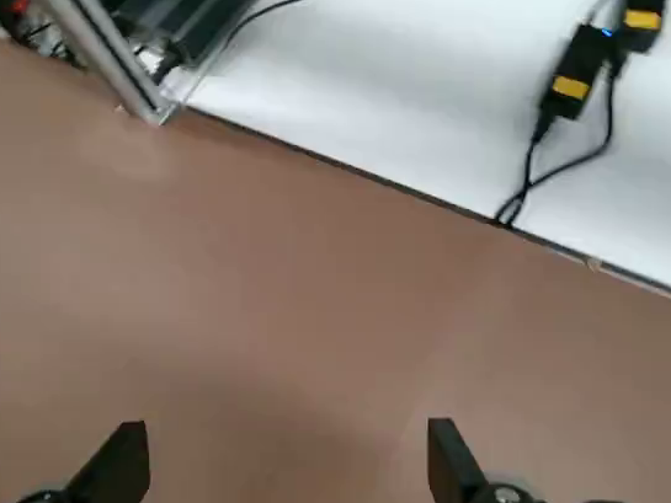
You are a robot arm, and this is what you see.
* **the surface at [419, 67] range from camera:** 58 centimeters
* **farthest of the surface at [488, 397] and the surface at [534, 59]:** The surface at [534, 59]
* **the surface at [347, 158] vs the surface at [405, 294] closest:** The surface at [405, 294]
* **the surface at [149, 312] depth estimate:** 50 centimeters
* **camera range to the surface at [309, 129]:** 57 centimeters
